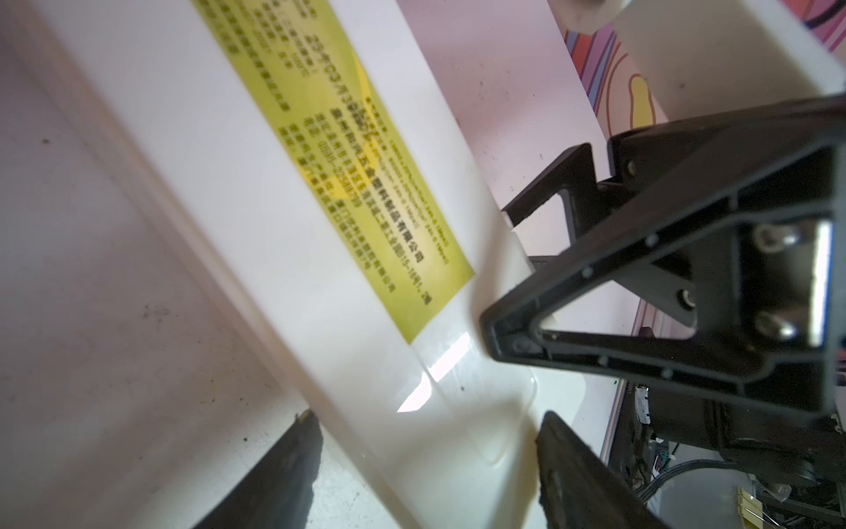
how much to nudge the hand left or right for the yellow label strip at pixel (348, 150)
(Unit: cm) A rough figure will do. left 2 cm
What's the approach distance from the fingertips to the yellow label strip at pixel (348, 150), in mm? 17 mm
